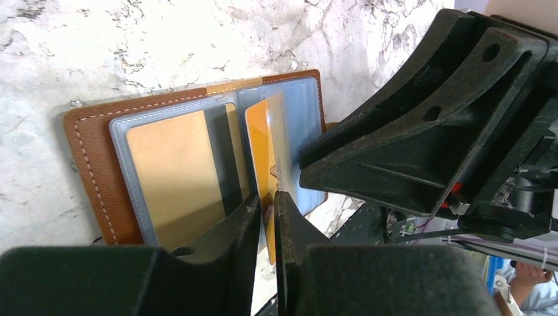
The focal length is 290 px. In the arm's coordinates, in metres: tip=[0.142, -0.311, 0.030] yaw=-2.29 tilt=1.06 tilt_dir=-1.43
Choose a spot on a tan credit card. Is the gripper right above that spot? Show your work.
Tan credit card: pixel (187, 146)
Where the gripper would land: (237, 189)
Gap right in the image ≈ -0.039 m
Gap up in the image ≈ 0.028 m
Image right, in the arm's axes = (cos(yaw), sin(yaw)) = (cos(-2.29), sin(-2.29)) = (-0.659, -0.752)
Image up, in the arm's axes = (-sin(yaw), cos(yaw)) = (0.752, -0.659)
Move = gap right * image right + gap up * image up = -0.039 * (-0.659, -0.752) + 0.028 * (0.752, -0.659) = (0.047, 0.011) m
New position = tip + move = (0.142, -0.311) + (0.047, 0.011) = (0.189, -0.300) m
Length of the move = sqrt(0.047^2 + 0.011^2) = 0.048 m
Lined up (within 0.02 m)? 0.048 >= 0.02, so no
